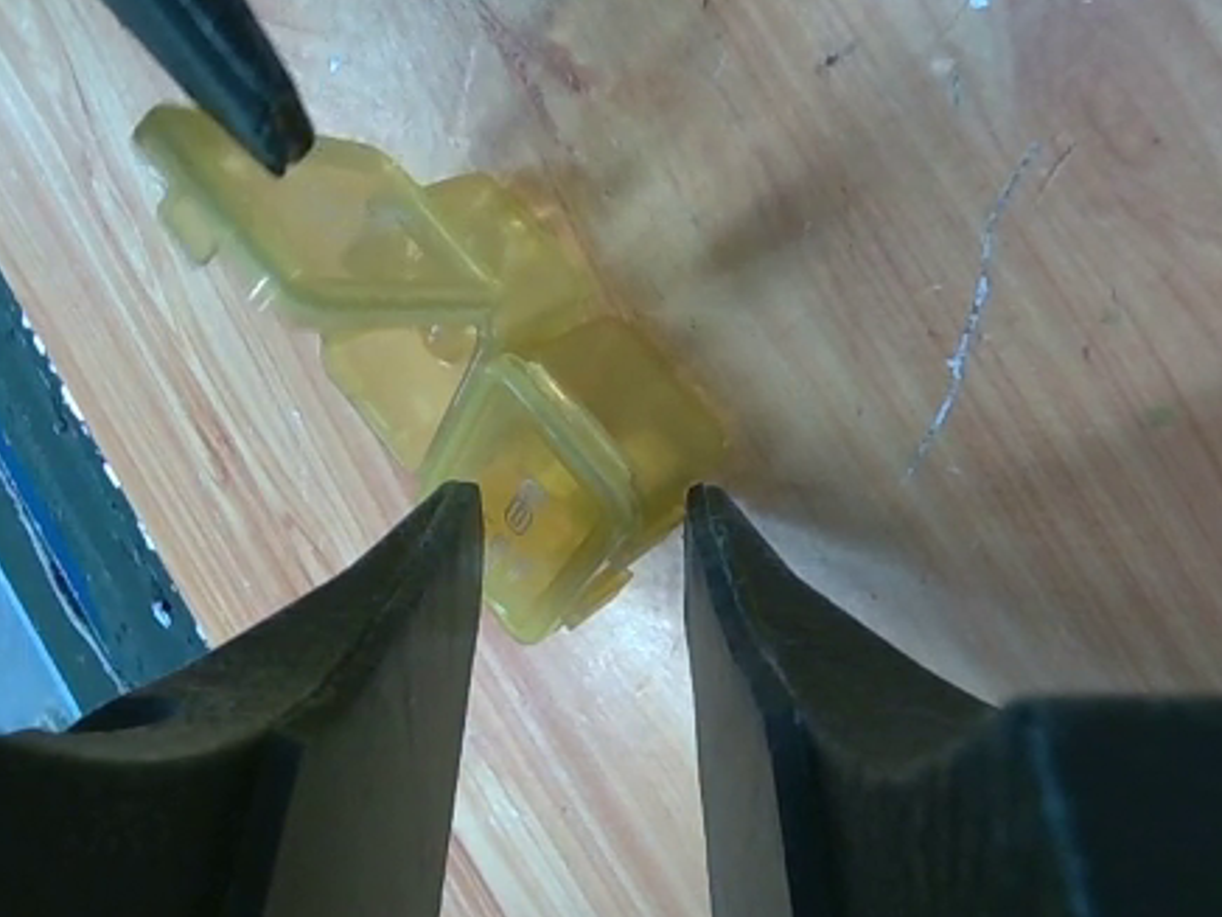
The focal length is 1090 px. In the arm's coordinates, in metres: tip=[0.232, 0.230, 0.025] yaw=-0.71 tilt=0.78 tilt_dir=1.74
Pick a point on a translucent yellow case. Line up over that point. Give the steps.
Translucent yellow case: pixel (466, 337)
Spot straight below the gripper: (583, 515)
Offset right in the image ≈ -0.016 m
Offset up in the image ≈ 0.023 m
Image right, in the arm's axes = (cos(yaw), sin(yaw)) = (cos(-0.71), sin(-0.71)) = (0.758, -0.652)
Image up, in the arm's axes = (-sin(yaw), cos(yaw)) = (0.652, 0.758)
Move = offset right * image right + offset up * image up = -0.016 * (0.758, -0.652) + 0.023 * (0.652, 0.758) = (0.003, 0.028) m
Target = tip + move = (0.232, 0.230) + (0.003, 0.028) = (0.235, 0.258) m
Length of the move = sqrt(0.003^2 + 0.028^2) = 0.028 m
Already lined up (within 0.02 m)? 0.028 >= 0.02, so no
